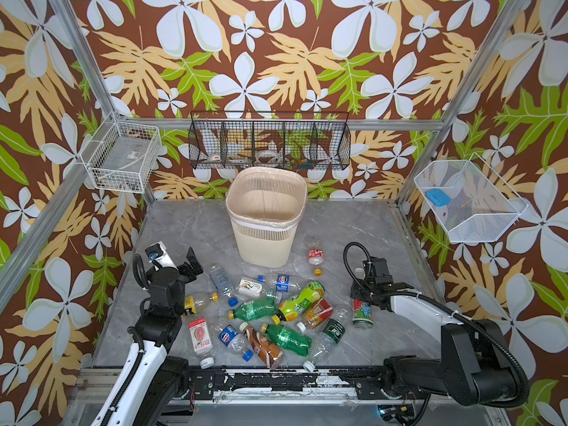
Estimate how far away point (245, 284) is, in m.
0.893
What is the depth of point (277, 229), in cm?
79.1
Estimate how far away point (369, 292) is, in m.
0.677
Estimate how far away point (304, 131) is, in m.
0.953
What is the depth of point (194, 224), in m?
1.139
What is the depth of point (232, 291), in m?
0.898
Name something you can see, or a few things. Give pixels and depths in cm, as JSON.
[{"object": "black base rail", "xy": [219, 384], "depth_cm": 76.4}]
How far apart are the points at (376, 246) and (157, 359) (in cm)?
89.1
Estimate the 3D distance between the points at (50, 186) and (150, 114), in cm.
42.3
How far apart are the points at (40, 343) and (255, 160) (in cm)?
81.6
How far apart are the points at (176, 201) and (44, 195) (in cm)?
62.2
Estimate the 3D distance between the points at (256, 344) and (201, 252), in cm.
43.7
